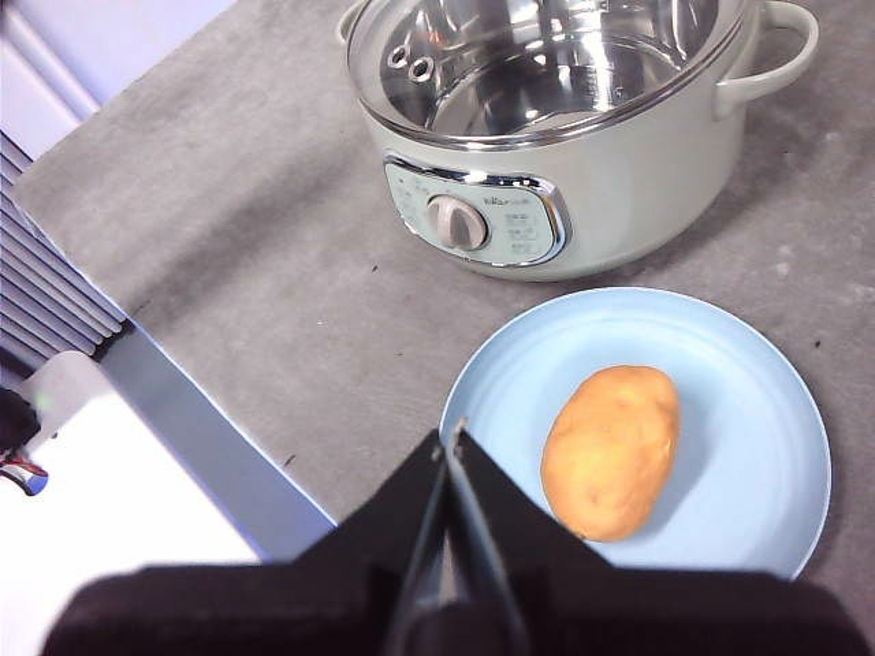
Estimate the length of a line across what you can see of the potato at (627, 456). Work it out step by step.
Physical size ≈ 6.0 cm
Opposite edges: (554, 422), (668, 475)
Size in pixels = √((668 − 554)² + (475 − 422)²) = 126 px
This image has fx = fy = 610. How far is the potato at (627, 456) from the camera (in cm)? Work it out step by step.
Distance = focal length × physical size / size in pixels = 610 × 6.0 / 126 = 29.0 cm
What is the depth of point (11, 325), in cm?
138.7
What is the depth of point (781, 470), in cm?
32.0
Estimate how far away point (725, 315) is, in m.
0.353
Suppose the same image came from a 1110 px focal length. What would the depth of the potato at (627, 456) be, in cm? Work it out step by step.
Distance = focal length × physical size / size in pixels = 1110 × 6.0 / 126 = 52.9 cm
